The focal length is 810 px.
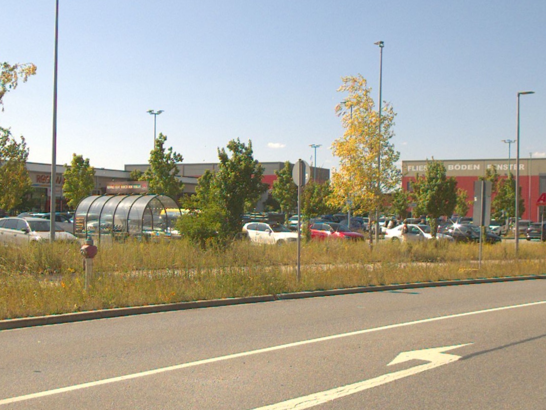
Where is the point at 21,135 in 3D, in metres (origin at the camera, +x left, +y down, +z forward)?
(6.17, -1.63, 19.34)

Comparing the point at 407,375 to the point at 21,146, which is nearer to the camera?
the point at 407,375

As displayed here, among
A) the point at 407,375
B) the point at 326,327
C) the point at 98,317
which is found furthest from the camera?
the point at 98,317

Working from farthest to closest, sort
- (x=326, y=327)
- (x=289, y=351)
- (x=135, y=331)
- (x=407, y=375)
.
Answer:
1. (x=326, y=327)
2. (x=135, y=331)
3. (x=289, y=351)
4. (x=407, y=375)

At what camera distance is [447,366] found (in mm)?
8352

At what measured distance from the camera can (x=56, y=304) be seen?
11.9 meters

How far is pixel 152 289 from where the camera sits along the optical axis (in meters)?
14.2

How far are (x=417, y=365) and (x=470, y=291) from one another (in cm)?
957

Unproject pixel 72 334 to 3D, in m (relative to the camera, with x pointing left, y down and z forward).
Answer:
(2.51, 1.55, 9.95)

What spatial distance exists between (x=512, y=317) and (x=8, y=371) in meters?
8.02

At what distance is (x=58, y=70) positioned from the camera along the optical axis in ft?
94.4

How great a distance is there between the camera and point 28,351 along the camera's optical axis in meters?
8.72

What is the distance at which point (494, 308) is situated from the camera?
14.0m

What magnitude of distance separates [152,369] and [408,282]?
12915 millimetres

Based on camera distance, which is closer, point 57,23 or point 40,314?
point 40,314

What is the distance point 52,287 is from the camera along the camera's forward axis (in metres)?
13.8

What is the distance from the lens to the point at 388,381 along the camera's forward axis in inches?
294

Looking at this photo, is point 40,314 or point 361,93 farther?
point 361,93

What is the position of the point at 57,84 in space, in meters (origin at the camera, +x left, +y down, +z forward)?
(7.81, -4.18, 28.71)

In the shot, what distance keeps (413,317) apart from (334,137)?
69.9ft

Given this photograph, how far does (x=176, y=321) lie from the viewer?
37.9 feet

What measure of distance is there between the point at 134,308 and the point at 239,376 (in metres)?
5.45

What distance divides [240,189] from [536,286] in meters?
17.4
